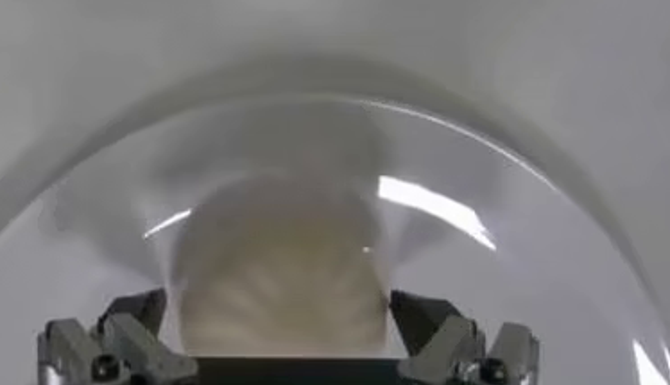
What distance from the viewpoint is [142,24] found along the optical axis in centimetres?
24.0

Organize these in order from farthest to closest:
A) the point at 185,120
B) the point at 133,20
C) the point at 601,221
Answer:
the point at 601,221 > the point at 133,20 > the point at 185,120

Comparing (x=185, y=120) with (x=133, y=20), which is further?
(x=133, y=20)

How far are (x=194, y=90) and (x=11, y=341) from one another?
121 mm

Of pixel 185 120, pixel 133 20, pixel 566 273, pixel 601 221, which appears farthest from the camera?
pixel 601 221

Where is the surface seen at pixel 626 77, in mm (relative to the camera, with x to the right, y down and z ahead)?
(132, -53, 291)

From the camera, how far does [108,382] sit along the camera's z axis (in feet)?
0.46

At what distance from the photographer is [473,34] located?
27.4cm

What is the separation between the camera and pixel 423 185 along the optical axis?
0.808ft

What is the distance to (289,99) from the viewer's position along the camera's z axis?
0.22 meters

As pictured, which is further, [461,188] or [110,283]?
[461,188]

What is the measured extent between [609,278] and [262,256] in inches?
5.64

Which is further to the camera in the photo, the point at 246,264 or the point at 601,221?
the point at 601,221

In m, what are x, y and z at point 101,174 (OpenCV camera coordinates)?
(-0.086, -0.006, 0.209)

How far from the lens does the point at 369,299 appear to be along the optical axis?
24.7 centimetres

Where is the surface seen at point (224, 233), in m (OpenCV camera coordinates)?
(-0.044, 0.016, 0.233)

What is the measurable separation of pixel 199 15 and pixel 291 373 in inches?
6.15

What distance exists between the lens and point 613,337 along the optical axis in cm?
26.9

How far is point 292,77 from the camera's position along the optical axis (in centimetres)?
25.4

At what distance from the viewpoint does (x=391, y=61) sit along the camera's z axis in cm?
26.5

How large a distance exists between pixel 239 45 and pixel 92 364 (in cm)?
15.2

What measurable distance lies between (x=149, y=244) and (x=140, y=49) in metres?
0.08

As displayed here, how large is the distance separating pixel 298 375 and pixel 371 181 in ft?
0.33
